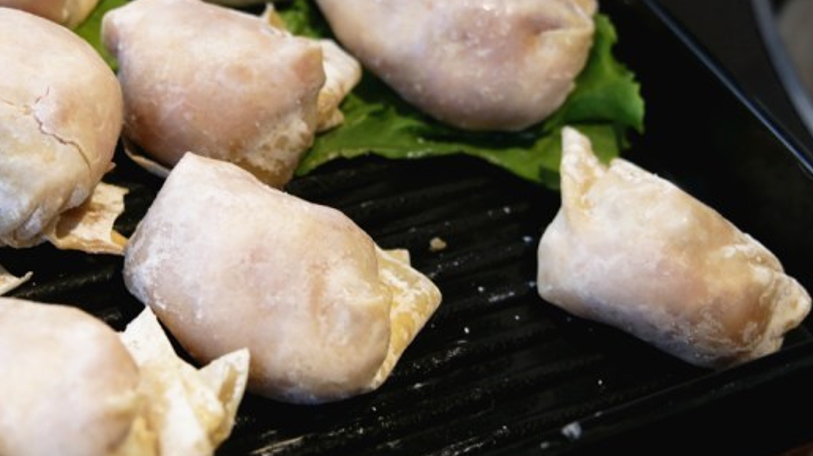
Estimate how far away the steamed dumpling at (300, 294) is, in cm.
29.0
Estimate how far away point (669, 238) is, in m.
0.30
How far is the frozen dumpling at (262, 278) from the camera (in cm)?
29.0
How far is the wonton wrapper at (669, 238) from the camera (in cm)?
31.9
